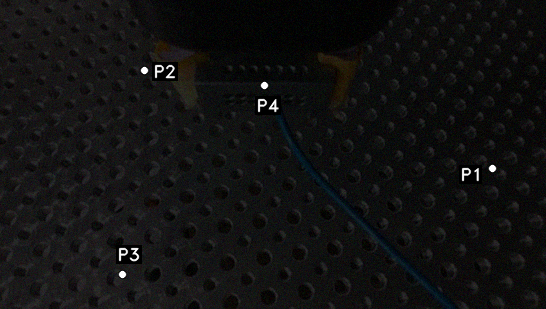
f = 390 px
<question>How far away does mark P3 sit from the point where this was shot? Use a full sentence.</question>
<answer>The camera sees mark P3 at a depth of 8.3 in.</answer>
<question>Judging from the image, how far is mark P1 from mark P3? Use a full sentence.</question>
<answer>Between mark P1 and mark P3, the distance is 8.8 in.</answer>
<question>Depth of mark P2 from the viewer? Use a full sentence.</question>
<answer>Mark P2 is at a depth of 10.2 in.</answer>
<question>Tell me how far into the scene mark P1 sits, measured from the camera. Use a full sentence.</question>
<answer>The z-distance from the camera to mark P1 is 9.4 in.</answer>
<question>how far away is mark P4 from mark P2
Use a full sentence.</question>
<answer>The 3D distance between mark P2 and mark P4 comes to 6.8 in.</answer>
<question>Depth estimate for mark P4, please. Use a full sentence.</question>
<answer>Looking through the camera, mark P4 is about 4.4 in away.</answer>
